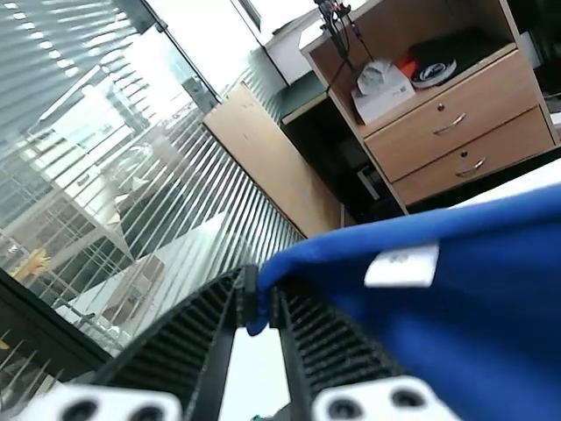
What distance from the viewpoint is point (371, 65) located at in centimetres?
175.4

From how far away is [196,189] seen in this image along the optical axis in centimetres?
126.5

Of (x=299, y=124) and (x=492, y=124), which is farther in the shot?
(x=299, y=124)

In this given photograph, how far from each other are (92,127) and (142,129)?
18.0cm

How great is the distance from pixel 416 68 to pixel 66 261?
154.3 cm

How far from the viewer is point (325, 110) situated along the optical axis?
7.210ft

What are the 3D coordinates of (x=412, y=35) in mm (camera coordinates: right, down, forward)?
(572, -757, 1726)

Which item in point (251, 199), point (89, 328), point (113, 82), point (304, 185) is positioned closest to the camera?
point (89, 328)

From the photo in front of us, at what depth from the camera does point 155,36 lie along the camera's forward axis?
1.464 metres

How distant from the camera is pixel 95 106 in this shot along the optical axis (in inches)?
41.43

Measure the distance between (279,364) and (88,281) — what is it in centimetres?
45.8

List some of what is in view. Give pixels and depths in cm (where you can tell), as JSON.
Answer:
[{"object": "wooden drawer cabinet", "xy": [456, 113], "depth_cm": 157.9}, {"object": "blue shirt", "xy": [456, 298]}]

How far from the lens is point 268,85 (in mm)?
2333

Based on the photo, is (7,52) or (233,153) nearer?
(7,52)

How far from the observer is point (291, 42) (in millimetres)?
2576

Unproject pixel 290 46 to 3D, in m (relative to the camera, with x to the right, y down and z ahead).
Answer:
(0.066, -1.063, 2.589)

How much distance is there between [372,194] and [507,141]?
35.48 inches

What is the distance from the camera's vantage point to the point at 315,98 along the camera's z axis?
195.8 cm
